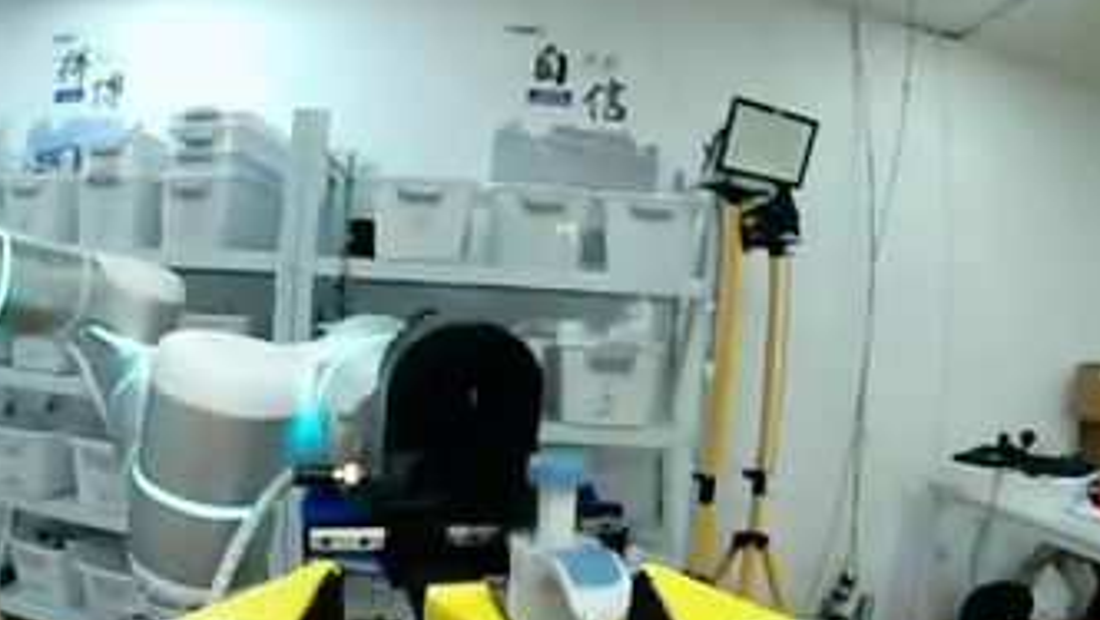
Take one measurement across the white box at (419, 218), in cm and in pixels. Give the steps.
True size: about 26.6 cm
Edges: (376, 218), (472, 218)
Apparent size = 472 - 376 = 96 px
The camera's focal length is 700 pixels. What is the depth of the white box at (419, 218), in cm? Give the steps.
Distance = focal length * true size / apparent size = 700 * 26.6 / 96 = 194.0 cm
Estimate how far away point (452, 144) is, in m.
2.460
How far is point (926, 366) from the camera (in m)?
2.449
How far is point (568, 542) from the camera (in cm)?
19.0
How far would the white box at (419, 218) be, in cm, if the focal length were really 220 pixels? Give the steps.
Distance = focal length * true size / apparent size = 220 * 26.6 / 96 = 61.0 cm
